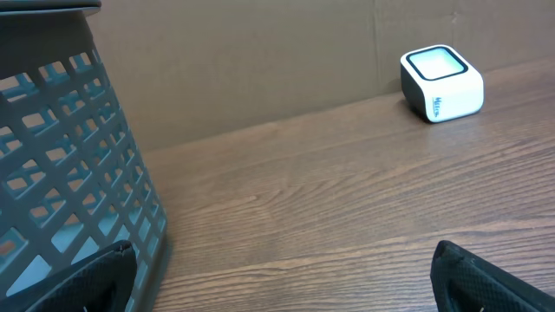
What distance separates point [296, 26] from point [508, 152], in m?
0.405

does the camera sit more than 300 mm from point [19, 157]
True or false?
False

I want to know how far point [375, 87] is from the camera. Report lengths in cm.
59.4

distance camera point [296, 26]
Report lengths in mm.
543

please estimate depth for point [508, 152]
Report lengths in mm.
352

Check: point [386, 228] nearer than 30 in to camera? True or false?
True

